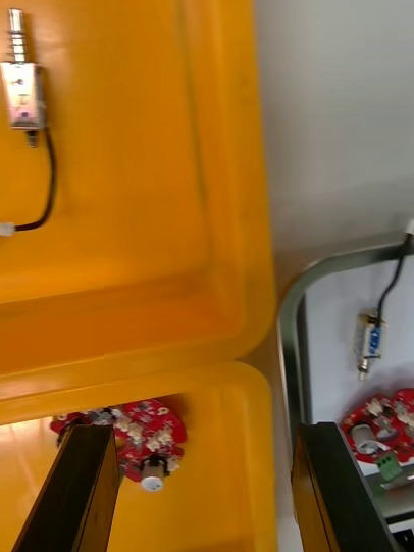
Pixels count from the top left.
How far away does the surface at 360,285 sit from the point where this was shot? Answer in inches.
10.8 in
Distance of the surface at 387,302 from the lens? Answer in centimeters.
28.4 cm
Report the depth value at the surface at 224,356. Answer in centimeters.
20.4 cm
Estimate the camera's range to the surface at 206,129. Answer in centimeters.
20.4 cm
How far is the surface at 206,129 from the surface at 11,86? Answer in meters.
0.095 m
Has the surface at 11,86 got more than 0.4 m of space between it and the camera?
no
